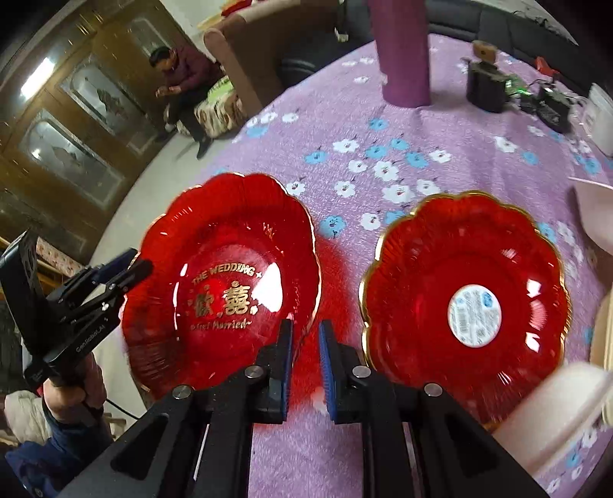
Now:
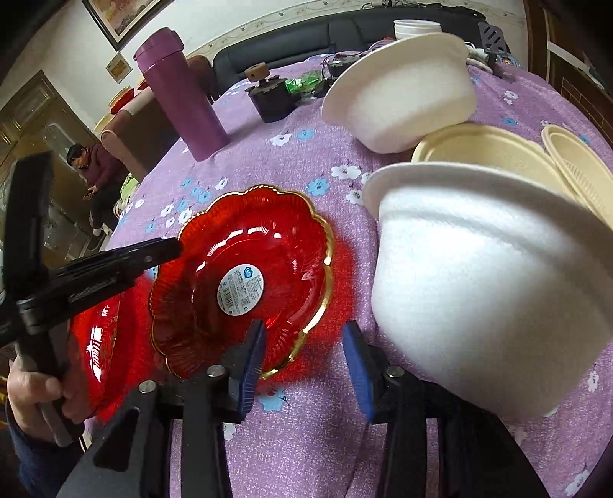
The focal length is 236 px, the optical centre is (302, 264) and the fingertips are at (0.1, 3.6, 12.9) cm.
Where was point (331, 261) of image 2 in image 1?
[566, 341]
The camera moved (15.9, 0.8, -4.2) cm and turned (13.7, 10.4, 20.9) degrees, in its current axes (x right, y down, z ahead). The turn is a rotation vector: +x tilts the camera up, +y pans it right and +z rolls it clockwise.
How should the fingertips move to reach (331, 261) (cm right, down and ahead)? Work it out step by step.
Same point in image 1: (566, 341)
Lens distortion: too large to triangulate
Depth by eye ≈ 13.9 cm
Right of the camera = (x - centre x) * depth / focal length = (331 - 302) * 13.9 / 236 = 1.7 cm
Down from the camera = (y - centre y) * depth / focal length = (261 - 264) * 13.9 / 236 = -0.2 cm
Offset = (right, down, depth) - fingertips = (1.7, -0.2, 13.9) - (0.1, 3.6, 12.9) = (1.6, -3.8, 1.0) cm
Is that point where the fingertips would close? no
